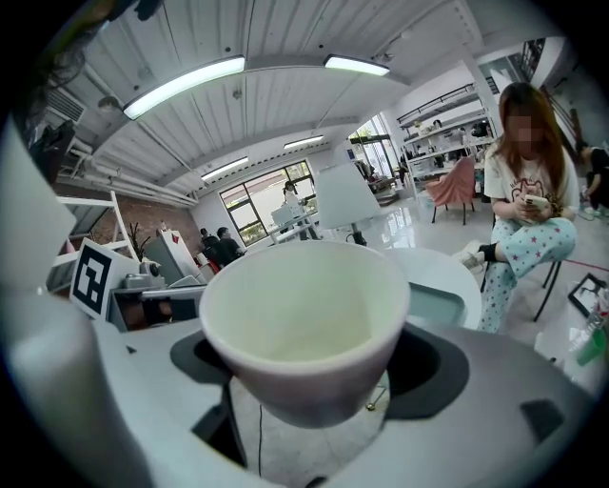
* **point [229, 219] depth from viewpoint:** 4.2 m.
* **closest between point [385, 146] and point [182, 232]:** Point [182, 232].
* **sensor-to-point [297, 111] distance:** 2.4 m.
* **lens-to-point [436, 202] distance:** 1.6 m.
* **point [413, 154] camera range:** 2.4 m.
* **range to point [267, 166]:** 4.3 m.
